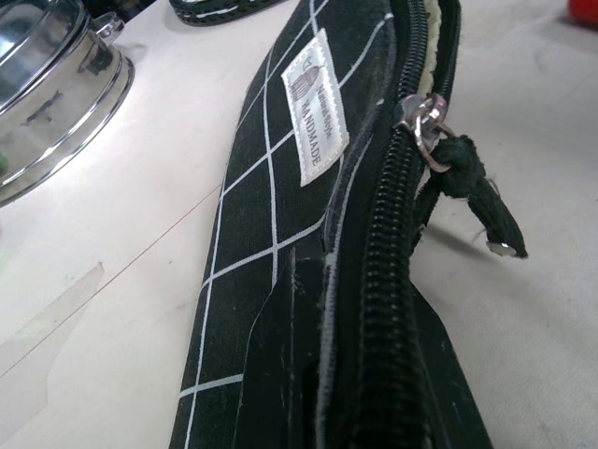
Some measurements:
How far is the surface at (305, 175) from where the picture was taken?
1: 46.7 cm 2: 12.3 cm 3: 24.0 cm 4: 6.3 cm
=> 2
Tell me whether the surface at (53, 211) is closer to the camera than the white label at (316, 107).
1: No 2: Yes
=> 1
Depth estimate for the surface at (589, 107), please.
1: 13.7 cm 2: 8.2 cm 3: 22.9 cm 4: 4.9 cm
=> 1
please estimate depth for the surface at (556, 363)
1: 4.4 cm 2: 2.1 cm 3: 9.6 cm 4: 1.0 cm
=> 3
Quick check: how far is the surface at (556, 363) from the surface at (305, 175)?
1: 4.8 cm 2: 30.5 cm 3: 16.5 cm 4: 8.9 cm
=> 4
